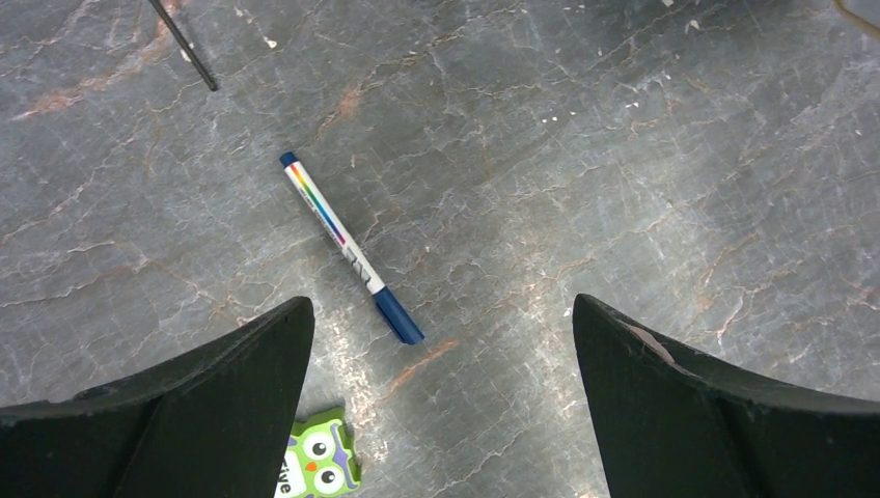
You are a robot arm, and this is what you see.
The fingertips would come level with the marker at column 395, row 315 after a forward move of 0.068 metres.
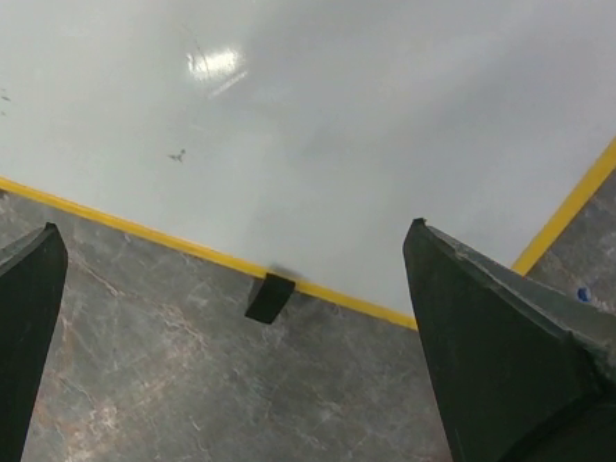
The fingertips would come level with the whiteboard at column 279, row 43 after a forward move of 0.069 metres.
